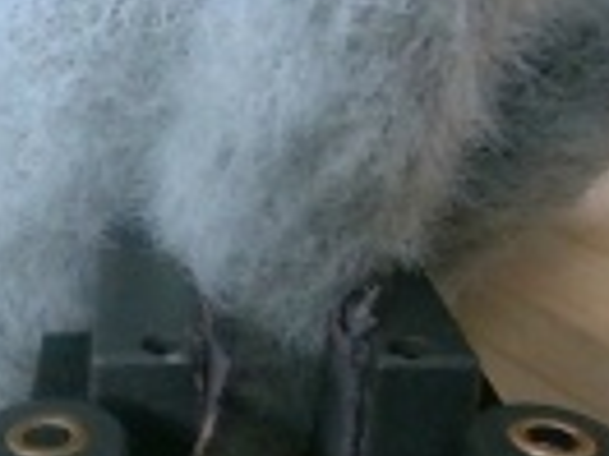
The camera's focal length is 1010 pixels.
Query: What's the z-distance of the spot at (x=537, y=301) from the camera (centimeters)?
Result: Roughly 13.0 cm.
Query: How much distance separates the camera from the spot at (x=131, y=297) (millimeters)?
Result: Roughly 83 mm.
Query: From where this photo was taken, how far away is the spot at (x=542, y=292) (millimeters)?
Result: Roughly 130 mm.
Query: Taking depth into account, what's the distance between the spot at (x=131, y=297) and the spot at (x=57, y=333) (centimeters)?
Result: Roughly 0.9 cm.
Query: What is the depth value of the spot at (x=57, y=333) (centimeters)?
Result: Roughly 8.7 cm.
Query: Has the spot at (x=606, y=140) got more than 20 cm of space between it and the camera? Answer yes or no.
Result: No.
